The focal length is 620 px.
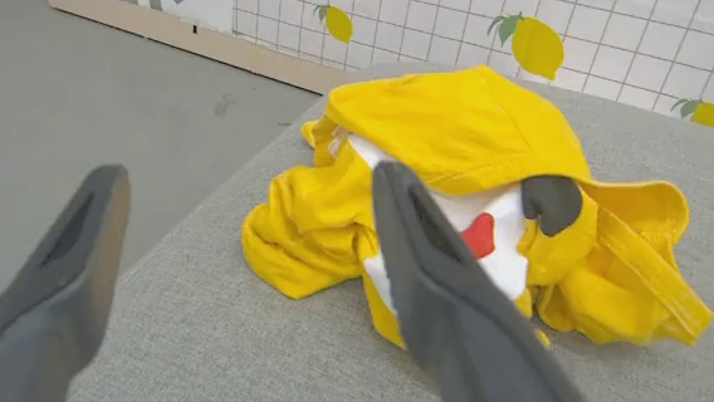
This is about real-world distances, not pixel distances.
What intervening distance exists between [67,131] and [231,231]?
0.85 m

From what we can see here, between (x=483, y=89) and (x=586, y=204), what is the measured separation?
6.9 centimetres

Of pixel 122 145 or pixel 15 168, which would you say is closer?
pixel 15 168

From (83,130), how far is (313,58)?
46.5 centimetres

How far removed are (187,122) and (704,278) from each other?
36.34 inches

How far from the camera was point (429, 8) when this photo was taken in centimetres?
107.5

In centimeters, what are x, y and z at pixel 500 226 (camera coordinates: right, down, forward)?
(6.1, 1.0, 29.2)

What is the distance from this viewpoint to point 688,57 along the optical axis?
97.6cm

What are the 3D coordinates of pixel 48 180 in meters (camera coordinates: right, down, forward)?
(-0.497, -0.030, 0.931)

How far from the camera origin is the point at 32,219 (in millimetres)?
860

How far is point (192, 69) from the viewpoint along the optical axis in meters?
1.28

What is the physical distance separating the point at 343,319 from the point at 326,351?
0.81 inches

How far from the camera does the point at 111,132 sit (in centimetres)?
106.5

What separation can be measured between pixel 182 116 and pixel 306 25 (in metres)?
0.30

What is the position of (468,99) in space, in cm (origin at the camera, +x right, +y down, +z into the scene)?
(5.0, -4.8, 30.4)

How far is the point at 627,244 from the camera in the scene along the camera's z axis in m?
0.30

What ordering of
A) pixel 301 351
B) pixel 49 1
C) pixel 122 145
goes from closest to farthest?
pixel 301 351 < pixel 122 145 < pixel 49 1

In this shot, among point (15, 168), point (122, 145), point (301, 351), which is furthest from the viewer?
point (122, 145)

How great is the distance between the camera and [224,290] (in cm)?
30.9

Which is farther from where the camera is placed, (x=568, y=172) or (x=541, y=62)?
(x=541, y=62)

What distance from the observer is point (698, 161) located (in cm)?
46.4

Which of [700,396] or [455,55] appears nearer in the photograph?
[700,396]

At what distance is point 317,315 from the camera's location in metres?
0.30
